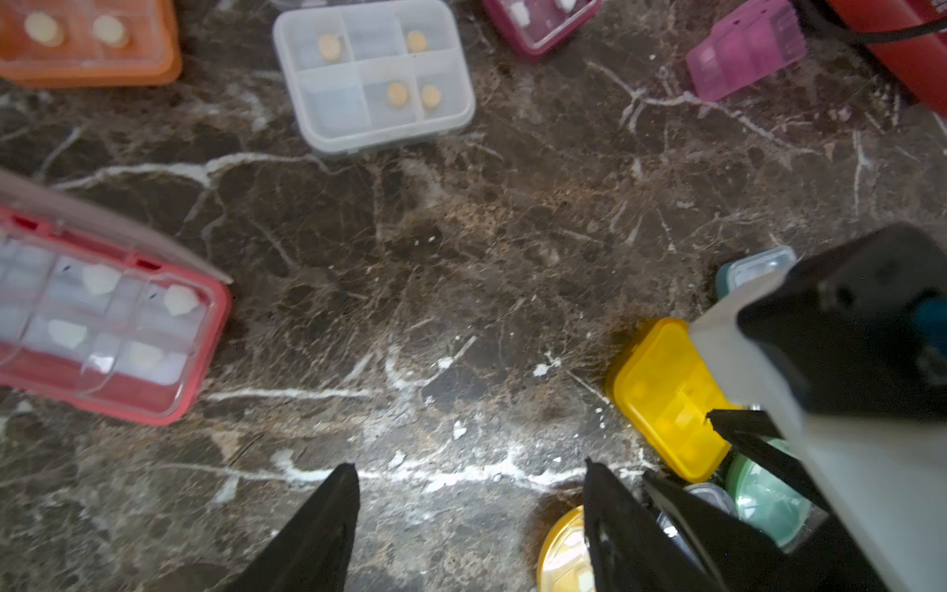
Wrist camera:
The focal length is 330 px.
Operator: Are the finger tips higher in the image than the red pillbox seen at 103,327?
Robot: no
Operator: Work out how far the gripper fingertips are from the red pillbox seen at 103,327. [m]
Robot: 0.183
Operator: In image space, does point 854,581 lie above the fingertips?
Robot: no
